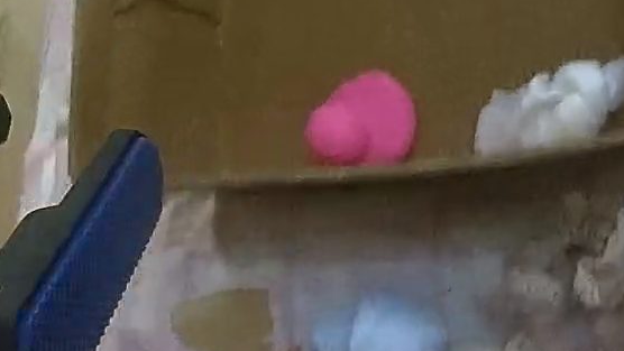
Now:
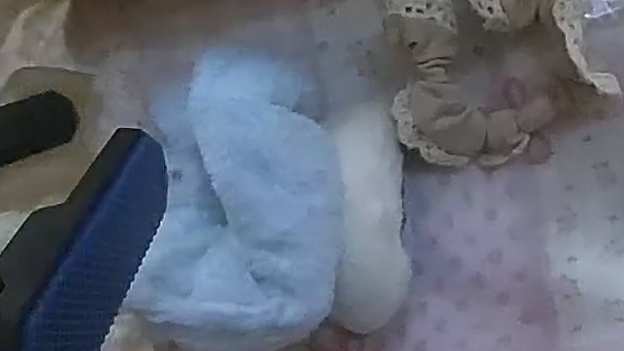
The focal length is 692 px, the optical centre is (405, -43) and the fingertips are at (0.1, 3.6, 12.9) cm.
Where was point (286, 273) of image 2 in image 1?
out of view
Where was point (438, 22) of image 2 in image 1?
[549, 301]
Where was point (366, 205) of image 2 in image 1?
out of view
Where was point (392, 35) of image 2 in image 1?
[511, 305]
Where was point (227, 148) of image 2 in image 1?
out of view
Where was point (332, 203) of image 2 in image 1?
out of view
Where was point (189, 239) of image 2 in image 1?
out of view
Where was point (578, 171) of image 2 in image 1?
out of view
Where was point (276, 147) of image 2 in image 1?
out of view
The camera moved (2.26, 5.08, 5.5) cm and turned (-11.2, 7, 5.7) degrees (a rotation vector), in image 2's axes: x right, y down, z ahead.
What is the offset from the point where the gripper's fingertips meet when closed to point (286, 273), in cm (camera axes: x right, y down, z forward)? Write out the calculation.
In image 1: out of view, so can't triangulate
Depth by eye ≈ 15.1 cm
Right of the camera ≈ -2.8 cm
Down from the camera ≈ 7.5 cm
From the fingertips = (right, down, depth) − fingertips = (-2.8, 7.5, 15.1) − (0.1, 3.6, 12.9) = (-2.9, 3.9, 2.2) cm
Between the fingers? no
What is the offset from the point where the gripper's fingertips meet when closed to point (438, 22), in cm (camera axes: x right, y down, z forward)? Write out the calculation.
In image 1: (549, 301)
Lens distortion: too large to triangulate
Depth by eye ≈ 17.8 cm
Right of the camera = (x − centre x) × depth / focal length = (438 − 405) × 17.8 / 692 = 0.8 cm
Down from the camera = (y − centre y) × depth / focal length = (22 − (-43)) × 17.8 / 692 = 1.7 cm
From the fingertips = (right, down, depth) − fingertips = (0.8, 1.7, 17.8) − (0.1, 3.6, 12.9) = (0.7, -1.9, 4.9) cm
Between the fingers? no
